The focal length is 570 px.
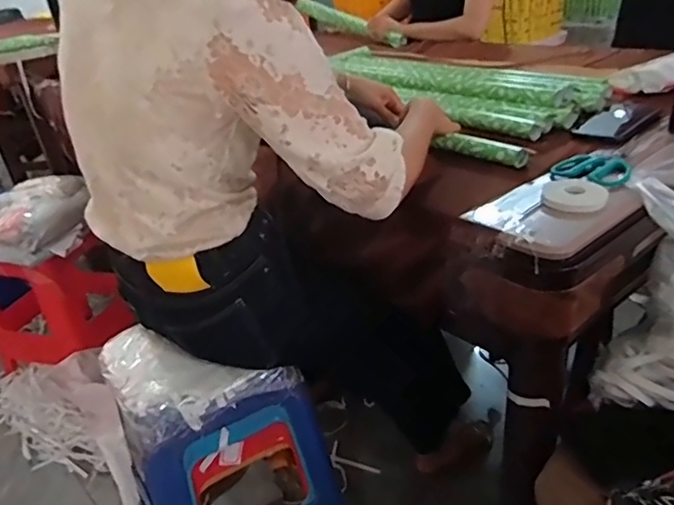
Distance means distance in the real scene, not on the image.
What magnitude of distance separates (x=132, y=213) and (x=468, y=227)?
0.42m

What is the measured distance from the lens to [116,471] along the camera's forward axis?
4.170ft

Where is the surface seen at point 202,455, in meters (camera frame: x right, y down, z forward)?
(-0.199, 0.300, 0.819)

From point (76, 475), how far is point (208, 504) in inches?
14.11

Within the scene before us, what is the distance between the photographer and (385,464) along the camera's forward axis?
4.341 feet

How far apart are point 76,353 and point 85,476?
340mm

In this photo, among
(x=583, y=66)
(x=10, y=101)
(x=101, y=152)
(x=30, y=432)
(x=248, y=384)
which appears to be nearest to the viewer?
(x=101, y=152)

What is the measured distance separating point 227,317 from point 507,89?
62.0 cm

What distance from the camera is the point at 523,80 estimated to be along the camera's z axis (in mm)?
1038

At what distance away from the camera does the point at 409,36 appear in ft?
5.60

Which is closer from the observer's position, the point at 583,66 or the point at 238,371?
the point at 238,371

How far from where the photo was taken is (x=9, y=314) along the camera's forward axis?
159.2 cm

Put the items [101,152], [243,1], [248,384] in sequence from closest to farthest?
[243,1], [101,152], [248,384]

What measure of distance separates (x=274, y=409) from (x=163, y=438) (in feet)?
0.57

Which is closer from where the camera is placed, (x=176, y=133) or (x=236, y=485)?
(x=176, y=133)

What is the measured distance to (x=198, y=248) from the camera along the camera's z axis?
0.73m

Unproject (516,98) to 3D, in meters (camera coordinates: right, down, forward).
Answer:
(0.302, -0.258, 0.991)

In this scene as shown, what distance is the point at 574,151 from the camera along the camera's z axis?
847mm

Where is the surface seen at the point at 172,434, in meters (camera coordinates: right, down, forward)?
(-0.231, 0.255, 0.778)

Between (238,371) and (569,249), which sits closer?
(569,249)

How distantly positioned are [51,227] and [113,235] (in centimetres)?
79.0

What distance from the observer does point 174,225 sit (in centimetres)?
71.3

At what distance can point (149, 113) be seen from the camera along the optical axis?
63.1 cm
